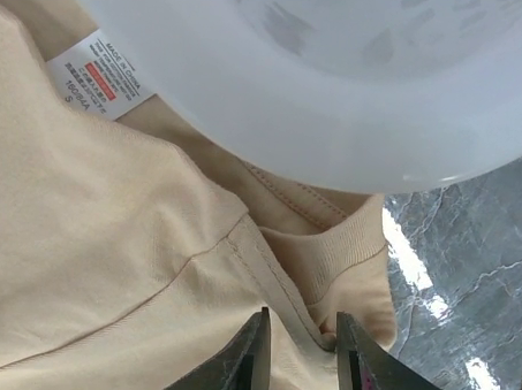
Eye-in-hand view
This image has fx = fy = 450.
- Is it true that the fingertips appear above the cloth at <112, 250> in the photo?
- No.
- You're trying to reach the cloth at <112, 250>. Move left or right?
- Left.
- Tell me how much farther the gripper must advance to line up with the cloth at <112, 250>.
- 1.1 in.
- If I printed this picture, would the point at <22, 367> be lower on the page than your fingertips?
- Yes.
